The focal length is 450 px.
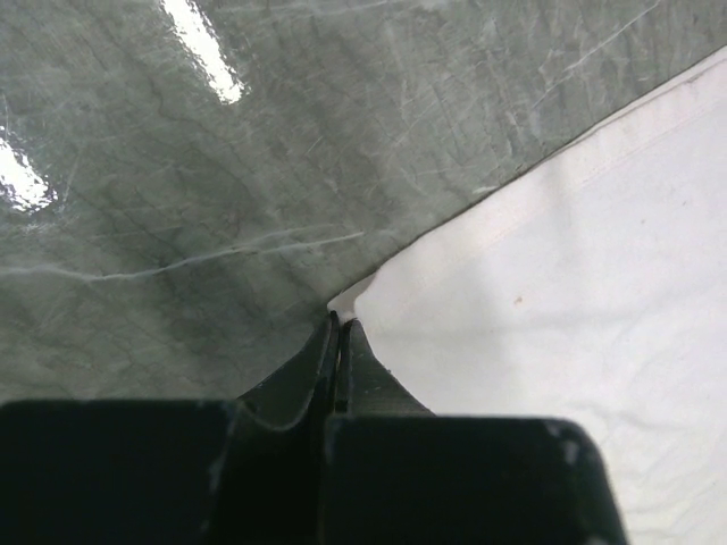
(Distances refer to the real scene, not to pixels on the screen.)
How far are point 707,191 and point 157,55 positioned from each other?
0.892 feet

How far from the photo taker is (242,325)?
0.147 meters

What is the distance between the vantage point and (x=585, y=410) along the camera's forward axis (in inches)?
10.23

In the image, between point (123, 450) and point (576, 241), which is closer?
point (123, 450)

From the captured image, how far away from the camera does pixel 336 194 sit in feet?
0.482

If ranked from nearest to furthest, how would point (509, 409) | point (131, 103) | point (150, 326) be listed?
point (131, 103)
point (150, 326)
point (509, 409)

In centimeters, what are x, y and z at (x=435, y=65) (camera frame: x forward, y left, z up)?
(14.6, -2.4, 7.0)

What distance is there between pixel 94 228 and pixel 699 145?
270 millimetres

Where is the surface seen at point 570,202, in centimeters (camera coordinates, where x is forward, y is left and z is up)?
(19.5, -9.2, 3.2)

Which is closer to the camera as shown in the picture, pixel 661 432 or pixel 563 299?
pixel 563 299

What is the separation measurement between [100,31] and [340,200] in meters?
0.078

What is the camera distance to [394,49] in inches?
5.46

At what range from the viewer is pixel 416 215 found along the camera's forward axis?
0.535 ft

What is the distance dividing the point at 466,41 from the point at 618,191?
11.1 cm

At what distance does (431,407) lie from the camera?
0.661 feet

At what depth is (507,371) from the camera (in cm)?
21.6

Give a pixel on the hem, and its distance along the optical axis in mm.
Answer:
[348,304], 164 mm

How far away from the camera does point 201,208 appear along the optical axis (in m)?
0.130
